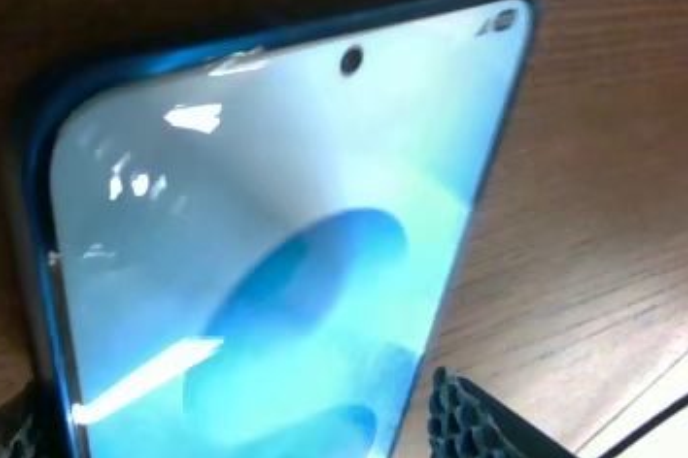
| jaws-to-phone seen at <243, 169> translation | 0.000 m to the left, 0.042 m up and 0.003 m back |
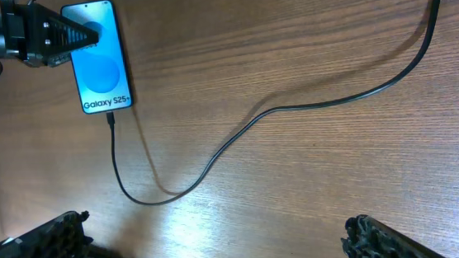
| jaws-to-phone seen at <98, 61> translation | 0.171 m to the left, 0.001 m up and 0.328 m forward |
